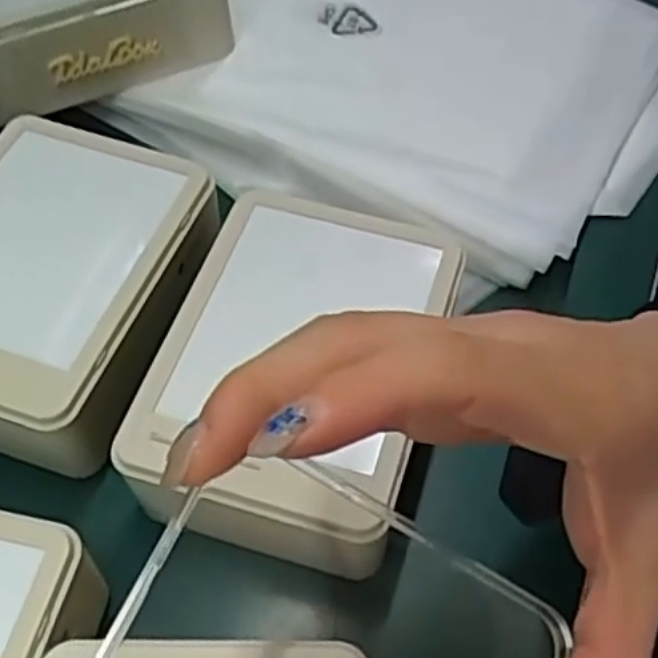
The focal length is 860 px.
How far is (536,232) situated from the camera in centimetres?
40.3

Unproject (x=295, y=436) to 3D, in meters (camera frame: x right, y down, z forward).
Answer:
(-0.006, 0.020, 0.158)

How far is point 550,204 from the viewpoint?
40.9cm

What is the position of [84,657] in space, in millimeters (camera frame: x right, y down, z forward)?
(-76, 102, 269)

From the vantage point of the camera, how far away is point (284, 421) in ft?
0.523

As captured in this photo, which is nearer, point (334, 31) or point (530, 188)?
point (530, 188)

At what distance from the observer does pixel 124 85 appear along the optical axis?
45.7cm

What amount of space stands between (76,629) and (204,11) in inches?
12.02

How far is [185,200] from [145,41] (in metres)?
0.122

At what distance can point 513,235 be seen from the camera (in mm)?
403

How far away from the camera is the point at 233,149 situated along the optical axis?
1.473ft

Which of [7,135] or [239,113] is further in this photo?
[239,113]

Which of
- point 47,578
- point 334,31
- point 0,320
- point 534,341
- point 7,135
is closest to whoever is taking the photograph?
point 534,341

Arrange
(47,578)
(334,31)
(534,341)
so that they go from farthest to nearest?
(334,31), (47,578), (534,341)

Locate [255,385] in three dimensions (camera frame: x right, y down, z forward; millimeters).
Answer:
(-16, 12, 188)

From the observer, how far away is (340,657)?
0.269 meters

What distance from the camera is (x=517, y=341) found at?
0.647ft

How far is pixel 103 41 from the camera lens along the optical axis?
43.1 cm

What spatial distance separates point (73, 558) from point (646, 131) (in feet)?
1.178

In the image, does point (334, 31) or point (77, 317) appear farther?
point (77, 317)

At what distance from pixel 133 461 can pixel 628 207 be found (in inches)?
10.89

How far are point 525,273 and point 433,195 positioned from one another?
0.058m

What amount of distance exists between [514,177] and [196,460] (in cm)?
29.0
